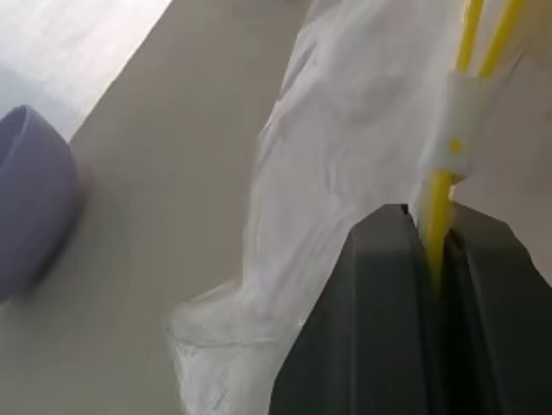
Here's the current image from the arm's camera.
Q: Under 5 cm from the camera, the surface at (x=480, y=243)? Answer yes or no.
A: no
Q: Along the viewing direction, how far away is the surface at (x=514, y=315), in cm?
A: 6.8
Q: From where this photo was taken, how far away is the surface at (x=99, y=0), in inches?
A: 29.2
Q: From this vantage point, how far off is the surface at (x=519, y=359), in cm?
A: 6.4
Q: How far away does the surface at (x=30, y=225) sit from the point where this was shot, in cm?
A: 43.1
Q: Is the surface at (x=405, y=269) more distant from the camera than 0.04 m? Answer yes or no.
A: yes
